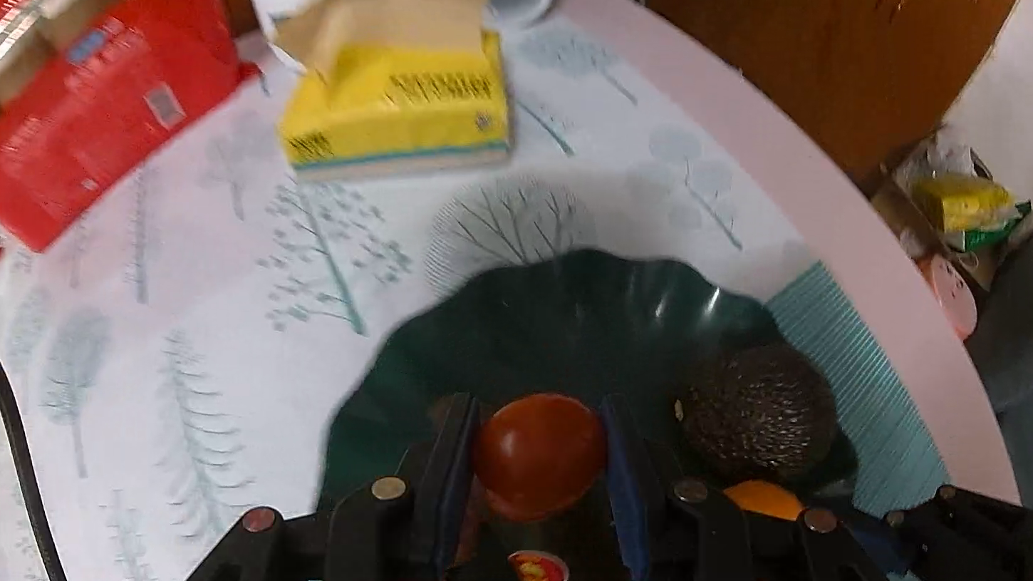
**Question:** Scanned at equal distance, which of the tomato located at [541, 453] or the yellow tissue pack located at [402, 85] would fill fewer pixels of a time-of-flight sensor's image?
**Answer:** the tomato

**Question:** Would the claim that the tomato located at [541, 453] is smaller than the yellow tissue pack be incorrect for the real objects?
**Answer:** no

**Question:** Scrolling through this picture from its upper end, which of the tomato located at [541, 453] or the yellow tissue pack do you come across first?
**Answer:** the yellow tissue pack

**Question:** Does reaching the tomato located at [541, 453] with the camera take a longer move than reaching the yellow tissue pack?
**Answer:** no

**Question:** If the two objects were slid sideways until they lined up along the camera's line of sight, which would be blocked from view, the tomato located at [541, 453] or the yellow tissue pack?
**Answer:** the yellow tissue pack

